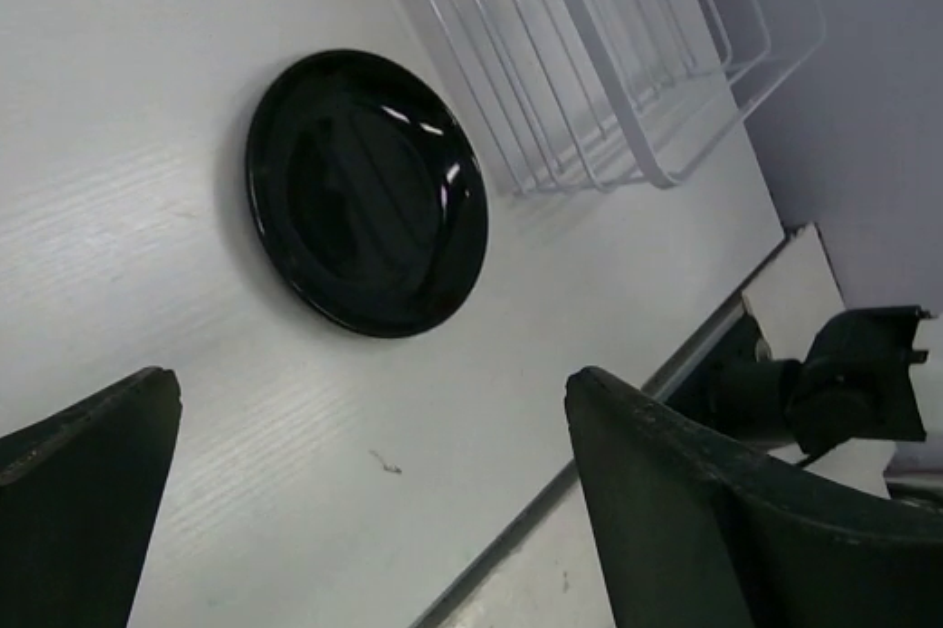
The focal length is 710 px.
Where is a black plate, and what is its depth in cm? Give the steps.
Position in the image: (364, 183)
Edge pixels: (300, 62), (432, 326)
Apparent span = sqrt((432 - 300)^2 + (326 - 62)^2) = 295 px
Actual span: about 14.7 cm
Depth = focal length * actual span / apparent span = 710 * 14.7 / 295 = 35.4 cm
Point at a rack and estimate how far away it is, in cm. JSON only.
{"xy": [618, 20], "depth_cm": 56.5}
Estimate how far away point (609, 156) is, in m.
0.526
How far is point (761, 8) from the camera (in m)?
0.687
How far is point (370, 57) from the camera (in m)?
0.370
